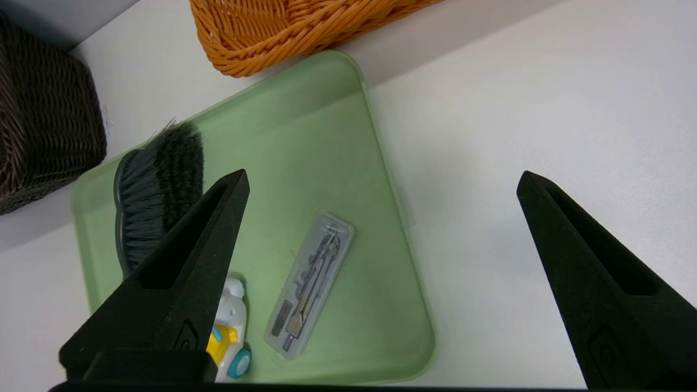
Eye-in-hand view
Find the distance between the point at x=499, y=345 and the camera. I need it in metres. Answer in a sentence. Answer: The distance between the lens and the point at x=499, y=345 is 0.248 metres.
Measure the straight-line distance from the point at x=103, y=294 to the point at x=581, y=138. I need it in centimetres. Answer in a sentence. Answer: The estimated distance from the point at x=581, y=138 to the point at x=103, y=294 is 49.5 centimetres.
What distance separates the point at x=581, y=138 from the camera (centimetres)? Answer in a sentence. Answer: From the viewpoint of this photo, the point at x=581, y=138 is 23.3 centimetres away.
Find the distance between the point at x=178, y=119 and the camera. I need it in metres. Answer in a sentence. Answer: The range from the camera to the point at x=178, y=119 is 0.367 metres.
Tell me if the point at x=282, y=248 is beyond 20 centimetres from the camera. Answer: Yes.
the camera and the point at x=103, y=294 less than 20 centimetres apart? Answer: No.
